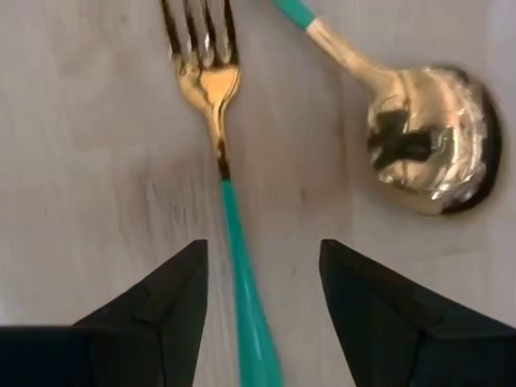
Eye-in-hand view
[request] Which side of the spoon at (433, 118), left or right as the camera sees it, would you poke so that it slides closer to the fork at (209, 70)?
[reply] right
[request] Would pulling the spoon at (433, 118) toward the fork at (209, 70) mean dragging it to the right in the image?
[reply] no
